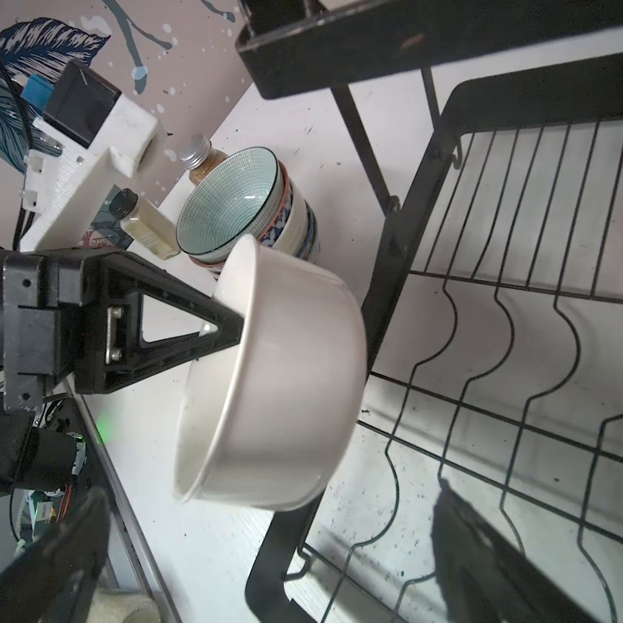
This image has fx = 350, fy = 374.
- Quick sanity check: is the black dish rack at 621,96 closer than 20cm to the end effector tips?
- no
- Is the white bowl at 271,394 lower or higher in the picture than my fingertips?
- higher
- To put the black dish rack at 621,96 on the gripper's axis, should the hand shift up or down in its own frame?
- up
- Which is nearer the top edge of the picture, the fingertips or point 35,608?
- the fingertips
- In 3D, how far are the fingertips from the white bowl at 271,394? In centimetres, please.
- 4cm
